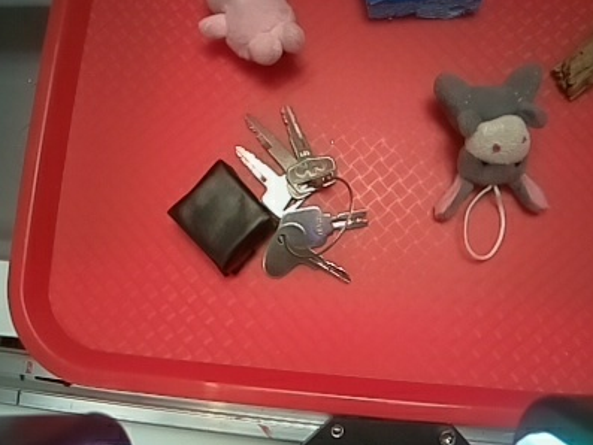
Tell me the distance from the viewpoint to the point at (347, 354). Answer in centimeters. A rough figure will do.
The depth of the point at (347, 354) is 28 cm.
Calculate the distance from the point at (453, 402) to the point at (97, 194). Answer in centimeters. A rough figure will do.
From the point at (453, 402) to the point at (97, 194) it is 24 cm.
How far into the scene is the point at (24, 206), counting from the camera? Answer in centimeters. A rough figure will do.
Measured from the camera, the point at (24, 206) is 29 cm away.
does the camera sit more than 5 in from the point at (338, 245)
Yep.
